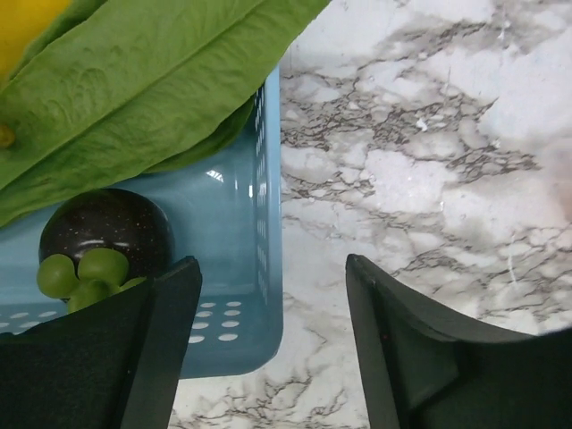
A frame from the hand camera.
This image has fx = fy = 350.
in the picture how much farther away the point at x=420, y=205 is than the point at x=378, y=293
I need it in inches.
5.4

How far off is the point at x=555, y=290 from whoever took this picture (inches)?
9.7

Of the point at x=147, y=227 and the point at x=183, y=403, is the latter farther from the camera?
Yes

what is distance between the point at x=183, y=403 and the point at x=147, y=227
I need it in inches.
4.9

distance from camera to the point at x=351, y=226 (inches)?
9.2

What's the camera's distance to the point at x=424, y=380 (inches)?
2.6

